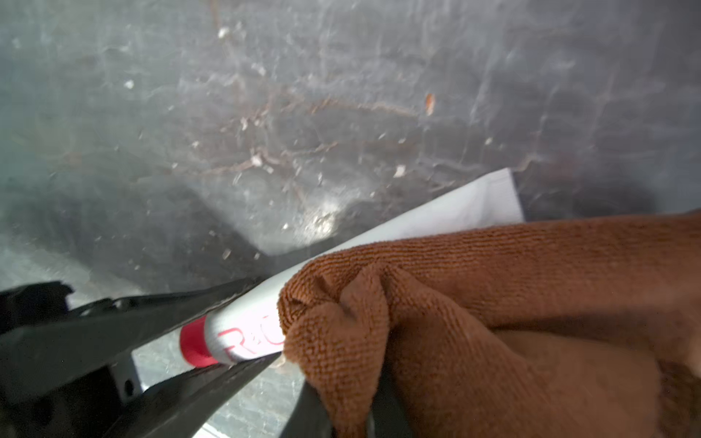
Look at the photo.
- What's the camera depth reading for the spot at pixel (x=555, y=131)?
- About 82 mm
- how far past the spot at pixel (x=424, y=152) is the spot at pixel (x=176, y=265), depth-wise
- About 54 mm
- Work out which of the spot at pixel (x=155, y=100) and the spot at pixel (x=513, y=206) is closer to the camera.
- The spot at pixel (x=513, y=206)
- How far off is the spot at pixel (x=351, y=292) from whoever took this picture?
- About 81 mm
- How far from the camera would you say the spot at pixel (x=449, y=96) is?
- About 86 mm
